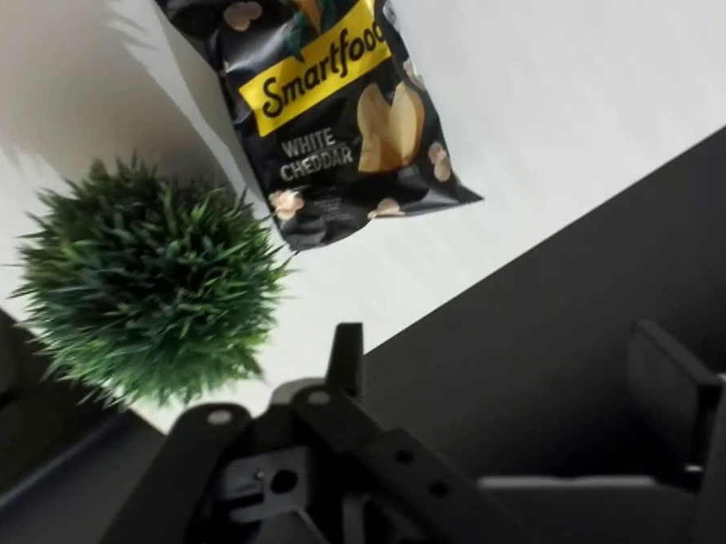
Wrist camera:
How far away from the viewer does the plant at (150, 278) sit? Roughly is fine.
roughly 0.28 meters
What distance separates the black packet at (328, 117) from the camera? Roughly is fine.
roughly 0.31 meters
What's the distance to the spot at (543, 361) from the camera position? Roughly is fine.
roughly 0.42 meters
